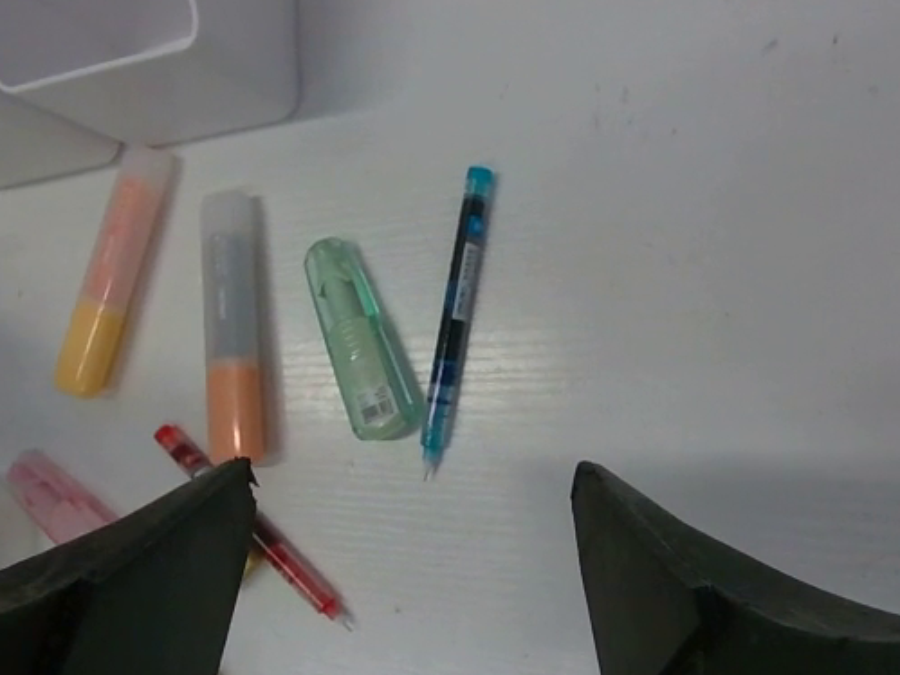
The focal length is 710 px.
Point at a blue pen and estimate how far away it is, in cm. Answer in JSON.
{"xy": [480, 179], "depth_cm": 27.1}
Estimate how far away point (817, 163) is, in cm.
24.1
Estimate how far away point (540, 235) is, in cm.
27.0
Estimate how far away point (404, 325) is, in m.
0.286
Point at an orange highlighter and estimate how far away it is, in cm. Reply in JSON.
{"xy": [91, 345], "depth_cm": 31.6}
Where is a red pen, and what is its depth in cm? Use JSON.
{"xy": [175, 441], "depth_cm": 31.3}
